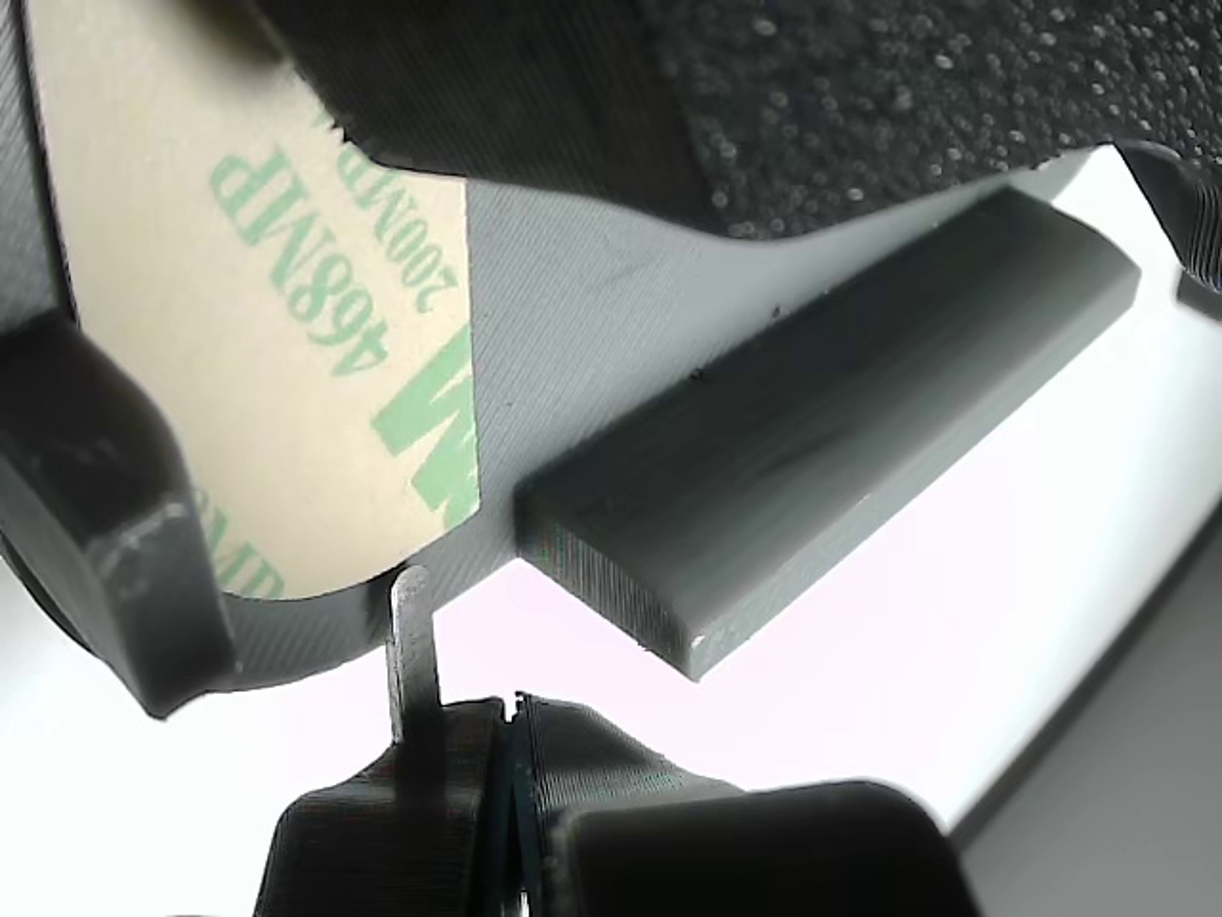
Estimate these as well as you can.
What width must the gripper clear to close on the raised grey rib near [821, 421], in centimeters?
2.3 centimeters
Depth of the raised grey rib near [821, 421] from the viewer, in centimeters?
12.3 centimeters
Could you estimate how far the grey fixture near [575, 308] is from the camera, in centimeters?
10.7 centimeters
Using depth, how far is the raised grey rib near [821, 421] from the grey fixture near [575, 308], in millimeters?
29 millimeters
